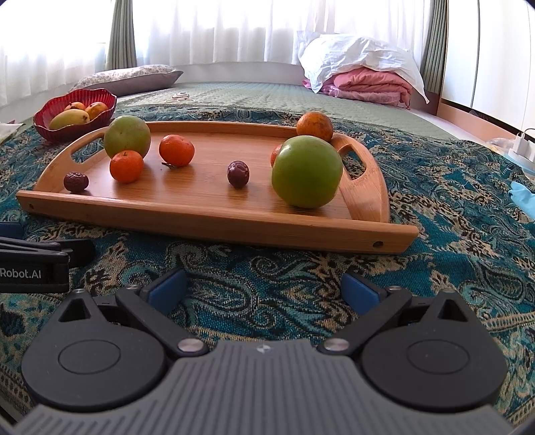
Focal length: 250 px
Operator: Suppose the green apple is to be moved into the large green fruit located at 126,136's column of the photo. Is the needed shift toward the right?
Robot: No
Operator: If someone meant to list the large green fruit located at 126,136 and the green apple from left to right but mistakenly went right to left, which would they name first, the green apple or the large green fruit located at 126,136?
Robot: The green apple
